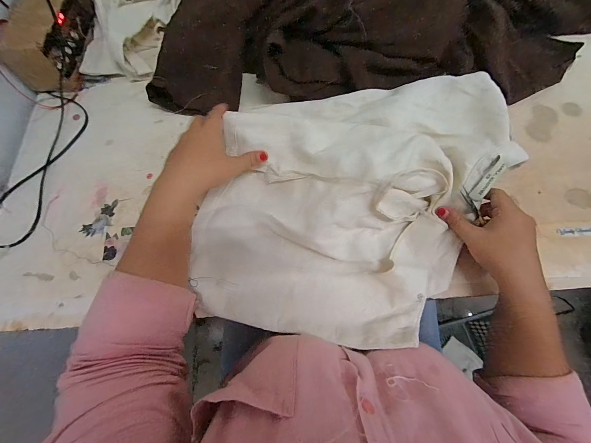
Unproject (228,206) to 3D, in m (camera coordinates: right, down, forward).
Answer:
(-0.095, -0.022, 0.362)

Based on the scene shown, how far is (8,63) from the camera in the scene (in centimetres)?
37.9

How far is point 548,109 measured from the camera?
39.9 cm

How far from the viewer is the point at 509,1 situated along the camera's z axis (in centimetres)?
41.2

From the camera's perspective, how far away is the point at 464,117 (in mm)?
347

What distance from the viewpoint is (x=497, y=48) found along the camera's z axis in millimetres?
394

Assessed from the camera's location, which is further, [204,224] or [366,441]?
[204,224]

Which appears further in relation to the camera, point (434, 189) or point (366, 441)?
point (434, 189)

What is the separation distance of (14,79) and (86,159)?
0.172 meters

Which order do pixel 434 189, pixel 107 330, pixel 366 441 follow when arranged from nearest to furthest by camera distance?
pixel 366 441
pixel 107 330
pixel 434 189

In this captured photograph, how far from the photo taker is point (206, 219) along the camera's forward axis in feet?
1.152

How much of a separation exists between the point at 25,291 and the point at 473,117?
0.630 m

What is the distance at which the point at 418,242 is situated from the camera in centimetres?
34.1

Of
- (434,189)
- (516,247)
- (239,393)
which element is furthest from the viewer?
(434,189)

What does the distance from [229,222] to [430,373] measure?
0.921ft

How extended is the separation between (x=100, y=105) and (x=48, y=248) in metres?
0.235

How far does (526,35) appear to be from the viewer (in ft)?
1.337

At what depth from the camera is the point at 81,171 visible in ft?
1.255

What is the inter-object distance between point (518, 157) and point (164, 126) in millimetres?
510

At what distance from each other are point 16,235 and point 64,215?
0.059m

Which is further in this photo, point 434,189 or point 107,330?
point 434,189

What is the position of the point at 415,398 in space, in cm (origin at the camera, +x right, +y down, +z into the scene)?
(10.2, 15.0, 21.7)

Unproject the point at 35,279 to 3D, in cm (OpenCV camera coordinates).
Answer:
(-34.0, 7.6, 33.5)
